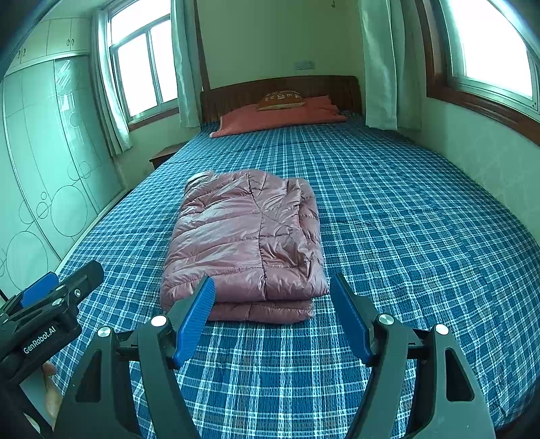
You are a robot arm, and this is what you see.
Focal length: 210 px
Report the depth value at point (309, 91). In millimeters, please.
1529 mm
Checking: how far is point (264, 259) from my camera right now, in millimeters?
282 mm
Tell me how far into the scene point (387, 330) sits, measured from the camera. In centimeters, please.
6.8 cm
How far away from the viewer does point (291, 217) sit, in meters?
0.347 m
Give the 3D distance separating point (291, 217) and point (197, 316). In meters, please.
0.271 m
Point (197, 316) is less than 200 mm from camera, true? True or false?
True
